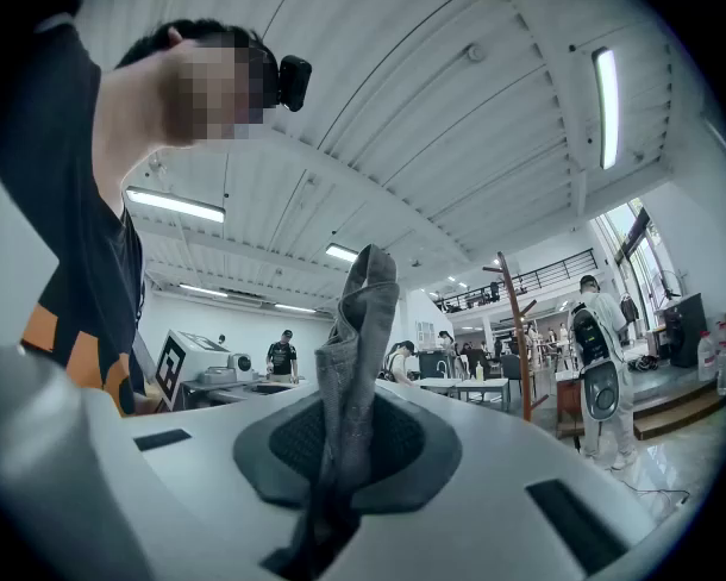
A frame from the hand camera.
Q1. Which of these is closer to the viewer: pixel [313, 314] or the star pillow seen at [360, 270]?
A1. Not in the image

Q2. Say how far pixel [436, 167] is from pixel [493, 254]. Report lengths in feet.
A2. 6.6

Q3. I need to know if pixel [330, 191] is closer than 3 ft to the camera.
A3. No

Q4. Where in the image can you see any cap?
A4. [406, 344]

